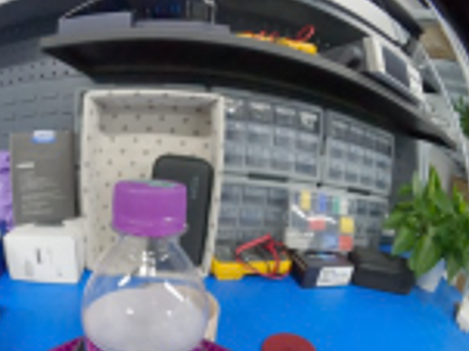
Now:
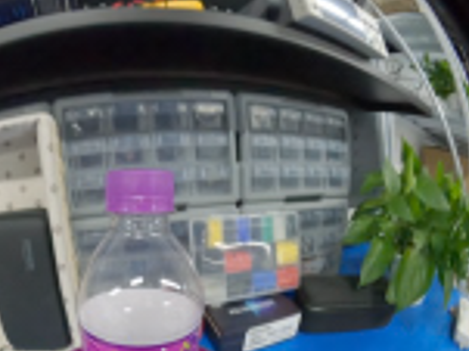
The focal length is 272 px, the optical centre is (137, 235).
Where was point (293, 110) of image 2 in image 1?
[359, 128]
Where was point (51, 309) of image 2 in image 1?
[198, 231]
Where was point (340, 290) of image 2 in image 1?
[379, 257]
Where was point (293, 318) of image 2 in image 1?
[349, 268]
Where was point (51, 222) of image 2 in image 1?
[217, 167]
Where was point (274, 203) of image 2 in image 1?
[340, 189]
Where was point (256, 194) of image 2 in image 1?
[330, 180]
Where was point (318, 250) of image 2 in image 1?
[364, 232]
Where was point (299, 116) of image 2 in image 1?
[362, 133]
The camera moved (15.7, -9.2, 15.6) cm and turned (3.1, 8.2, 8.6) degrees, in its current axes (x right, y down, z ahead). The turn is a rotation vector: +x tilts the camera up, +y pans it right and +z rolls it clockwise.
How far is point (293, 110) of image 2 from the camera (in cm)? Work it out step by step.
Same point in image 1: (359, 128)
Lens distortion: too large to triangulate
Estimated depth ≈ 38.4 cm
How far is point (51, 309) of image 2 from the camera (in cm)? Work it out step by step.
Same point in image 1: (198, 231)
Lens distortion: too large to triangulate
Estimated depth ≈ 34.8 cm
